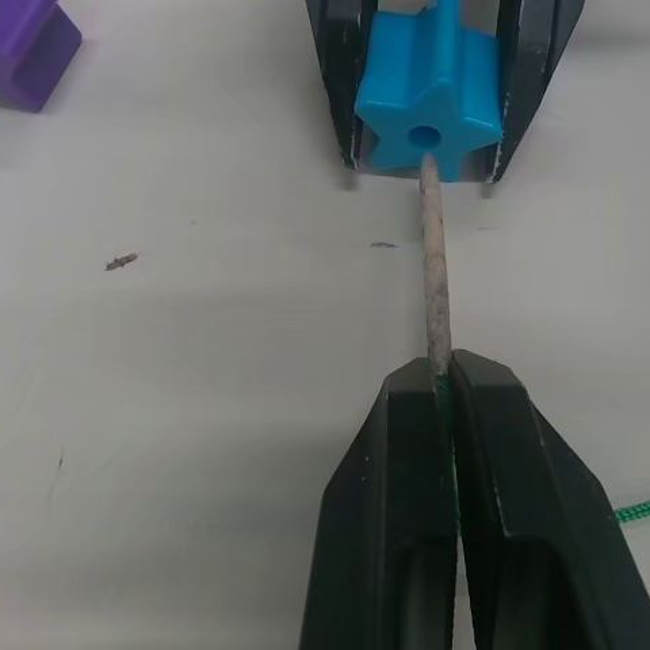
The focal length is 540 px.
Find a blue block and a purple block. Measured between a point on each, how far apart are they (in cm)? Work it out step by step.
Blue block: at (428, 94), depth: about 10.7 cm
Purple block: at (19, 44), depth: about 12.3 cm
Gap across the image: about 9.7 cm
Depth gap = 12.3 - 10.7 = 1.6 cm
Straight-line distance = sqrt(gap across the image^2 + depth gap^2) = sqrt(9.7^2 + 1.6^2) = 9.8 cm
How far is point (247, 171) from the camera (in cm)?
13.1
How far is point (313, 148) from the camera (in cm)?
13.4
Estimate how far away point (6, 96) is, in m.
0.133
